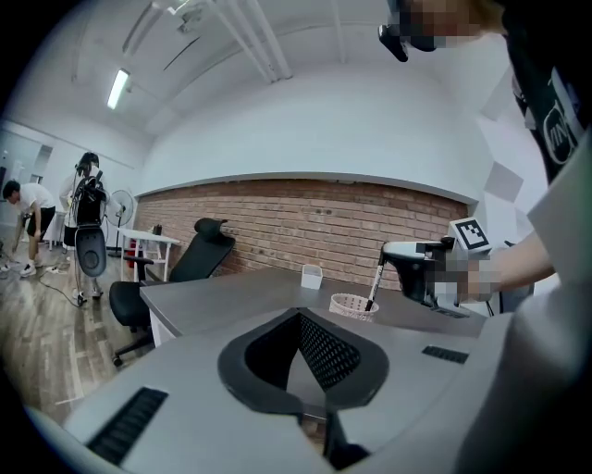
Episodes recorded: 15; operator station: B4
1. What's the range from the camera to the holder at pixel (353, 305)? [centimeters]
26cm
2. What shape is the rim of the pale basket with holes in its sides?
Round
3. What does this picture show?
It is a wide-angle view from a gripper over a grey table with a basket and a small white container, in a room with a brick wall and several people.
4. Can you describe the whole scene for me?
A grey table stands in front of a low brick wall with a plain white wall above it, and a small white container and a pale basket sit on the table. On the right, someone is holding a dark device with a black-and-white square marker nearby. On the left are a black office chair, a standing fan and other people on a wood-look floor.
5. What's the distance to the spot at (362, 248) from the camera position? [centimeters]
87cm
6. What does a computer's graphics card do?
It processes and produces the images that are shown on the screen.
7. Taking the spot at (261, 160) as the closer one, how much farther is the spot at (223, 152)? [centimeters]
17cm
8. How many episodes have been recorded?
15 episodes have been recorded.
